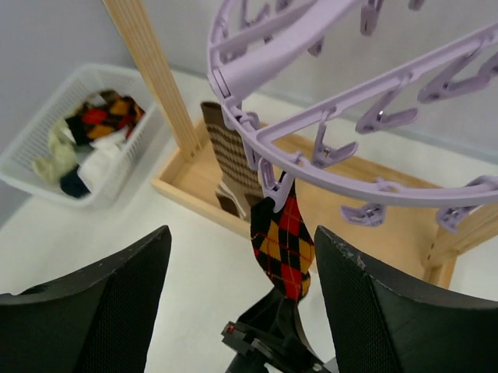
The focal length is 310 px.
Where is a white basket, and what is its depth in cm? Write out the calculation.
Location: (89, 79)
Edges: (41, 108), (134, 165)
Span in pixels = √((134 − 41)² + (165 − 108)²) = 109 px
Physical span ≈ 25.6 cm
Distance = focal length × physical span / span in pixels = 310 × 25.6 / 109 = 72.8 cm
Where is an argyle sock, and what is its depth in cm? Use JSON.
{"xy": [282, 241], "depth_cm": 30.4}
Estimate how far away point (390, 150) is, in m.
0.663
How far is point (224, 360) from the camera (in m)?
0.507
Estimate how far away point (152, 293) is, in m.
0.118
